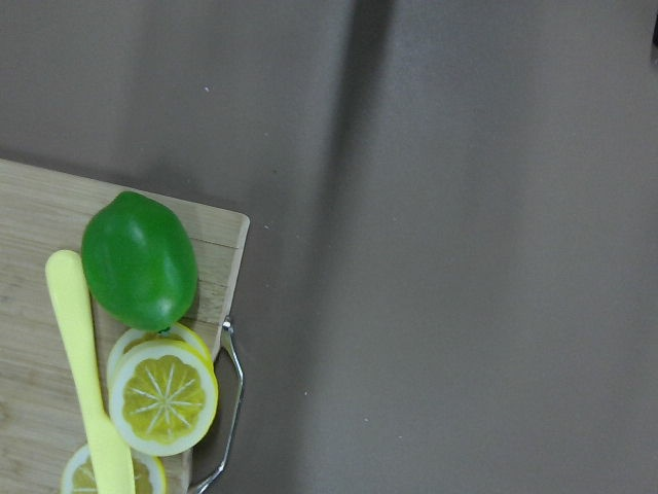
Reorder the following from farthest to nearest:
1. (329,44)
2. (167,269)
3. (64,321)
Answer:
(329,44)
(64,321)
(167,269)

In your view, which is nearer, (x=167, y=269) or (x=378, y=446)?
(x=167, y=269)

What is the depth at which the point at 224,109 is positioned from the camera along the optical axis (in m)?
0.29

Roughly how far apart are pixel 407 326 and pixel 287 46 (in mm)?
185

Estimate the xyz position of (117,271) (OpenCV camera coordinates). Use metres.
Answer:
(-0.102, 0.012, 0.227)

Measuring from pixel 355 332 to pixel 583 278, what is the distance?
14.0 centimetres

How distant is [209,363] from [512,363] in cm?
17.7

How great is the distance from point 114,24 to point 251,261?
170 millimetres

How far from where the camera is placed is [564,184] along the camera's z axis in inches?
11.24

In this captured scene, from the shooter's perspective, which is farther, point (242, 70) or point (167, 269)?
point (242, 70)

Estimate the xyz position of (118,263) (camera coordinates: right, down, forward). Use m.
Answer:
(-0.101, 0.009, 0.227)

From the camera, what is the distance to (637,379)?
0.28 meters

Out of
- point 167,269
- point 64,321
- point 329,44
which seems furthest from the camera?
point 329,44

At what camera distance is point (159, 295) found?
231 mm

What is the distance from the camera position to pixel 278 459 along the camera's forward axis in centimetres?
28.4

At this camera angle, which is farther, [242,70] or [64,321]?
[242,70]

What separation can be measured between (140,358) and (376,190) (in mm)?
164

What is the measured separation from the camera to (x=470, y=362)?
0.28 m

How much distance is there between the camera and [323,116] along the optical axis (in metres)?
0.29

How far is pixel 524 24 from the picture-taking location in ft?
0.95

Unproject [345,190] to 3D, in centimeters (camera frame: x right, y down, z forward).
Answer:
(0.9, -3.3, 28.8)

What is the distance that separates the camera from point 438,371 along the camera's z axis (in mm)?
284

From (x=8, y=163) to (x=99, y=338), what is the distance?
11.5 centimetres
